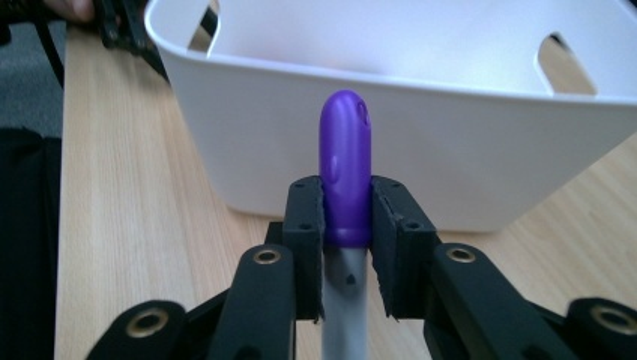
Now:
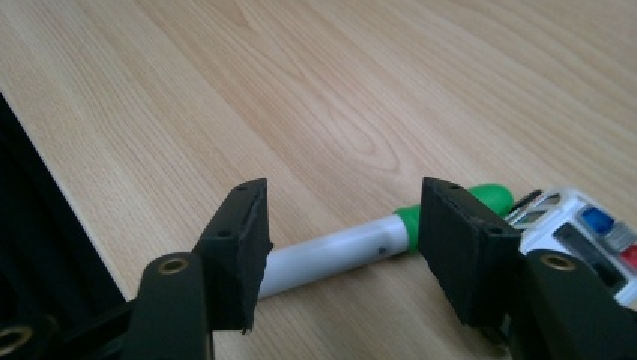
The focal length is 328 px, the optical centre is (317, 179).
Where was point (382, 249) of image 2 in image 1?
moved
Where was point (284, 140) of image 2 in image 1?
out of view
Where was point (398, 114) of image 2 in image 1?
out of view
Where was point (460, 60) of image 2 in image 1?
out of view
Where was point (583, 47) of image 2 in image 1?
out of view
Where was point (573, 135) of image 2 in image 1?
out of view
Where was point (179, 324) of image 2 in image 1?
on the gripper
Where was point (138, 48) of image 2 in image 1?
[166, 284]
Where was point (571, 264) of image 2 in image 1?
on the gripper
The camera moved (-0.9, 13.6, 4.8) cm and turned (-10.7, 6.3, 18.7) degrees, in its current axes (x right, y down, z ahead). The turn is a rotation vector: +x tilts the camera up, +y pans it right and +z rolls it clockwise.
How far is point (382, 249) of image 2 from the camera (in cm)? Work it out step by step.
Same point in image 1: it moved, so can't triangulate
Estimated depth ≈ 12.0 cm
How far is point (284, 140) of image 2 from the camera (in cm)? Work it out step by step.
Same point in image 1: out of view, so can't triangulate
Estimated depth ≈ 15.3 cm
